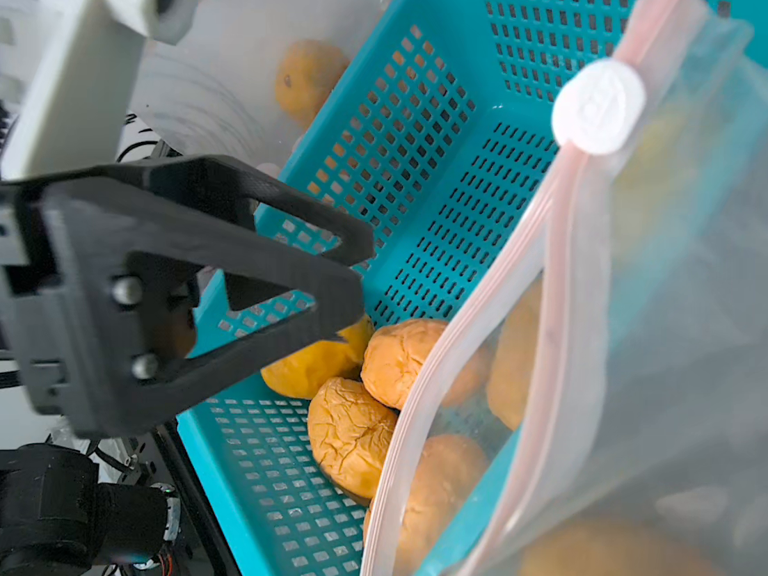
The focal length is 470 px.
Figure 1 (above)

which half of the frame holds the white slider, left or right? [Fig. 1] Right
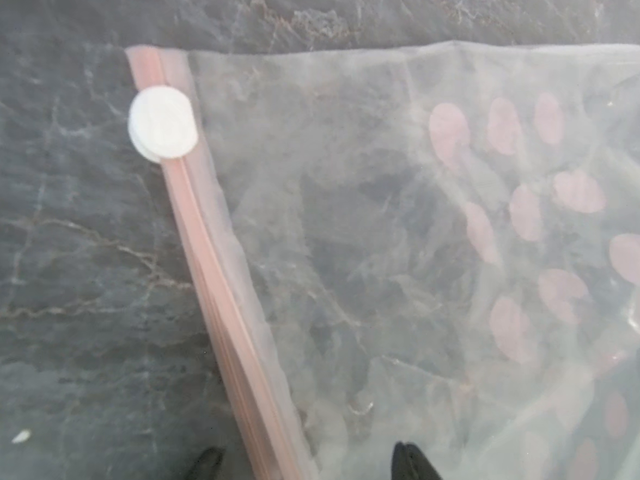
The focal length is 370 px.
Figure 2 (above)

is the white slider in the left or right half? Left
